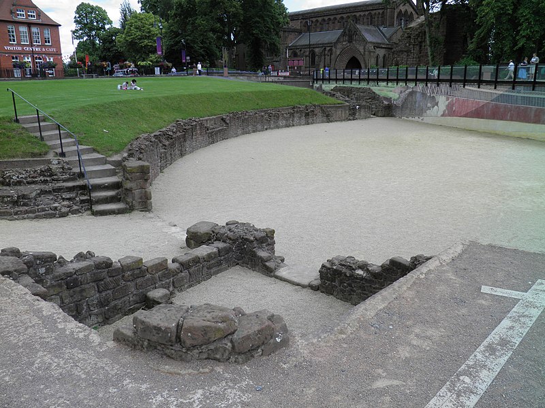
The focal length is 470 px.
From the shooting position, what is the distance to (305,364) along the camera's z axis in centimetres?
459

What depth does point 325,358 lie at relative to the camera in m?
4.67

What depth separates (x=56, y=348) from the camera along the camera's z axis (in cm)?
471

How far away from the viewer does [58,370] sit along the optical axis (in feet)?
14.4

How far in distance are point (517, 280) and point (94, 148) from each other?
40.4 feet

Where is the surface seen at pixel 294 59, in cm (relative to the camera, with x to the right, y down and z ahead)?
(267, -1746, 5609)

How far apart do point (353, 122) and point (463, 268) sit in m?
29.2

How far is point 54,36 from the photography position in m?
62.2

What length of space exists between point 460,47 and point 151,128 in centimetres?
4532

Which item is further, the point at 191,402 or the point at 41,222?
the point at 41,222

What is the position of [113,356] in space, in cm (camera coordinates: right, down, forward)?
(-160, 154, 467)

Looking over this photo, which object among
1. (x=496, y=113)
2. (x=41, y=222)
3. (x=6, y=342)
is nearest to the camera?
(x=6, y=342)

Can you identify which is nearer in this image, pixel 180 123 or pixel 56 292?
pixel 56 292

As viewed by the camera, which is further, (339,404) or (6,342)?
(6,342)

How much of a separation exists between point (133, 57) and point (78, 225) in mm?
54155

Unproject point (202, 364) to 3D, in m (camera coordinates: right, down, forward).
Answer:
(-0.69, 1.59, 4.60)

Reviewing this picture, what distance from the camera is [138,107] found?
2164 centimetres

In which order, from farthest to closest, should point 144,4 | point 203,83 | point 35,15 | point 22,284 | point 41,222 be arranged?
point 144,4, point 35,15, point 203,83, point 41,222, point 22,284

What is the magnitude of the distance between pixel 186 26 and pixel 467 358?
58999 millimetres

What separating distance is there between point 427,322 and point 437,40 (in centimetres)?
5114

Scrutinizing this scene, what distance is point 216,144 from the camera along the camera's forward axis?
24906mm

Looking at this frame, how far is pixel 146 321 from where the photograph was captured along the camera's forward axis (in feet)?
15.6

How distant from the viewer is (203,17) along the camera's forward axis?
54312mm
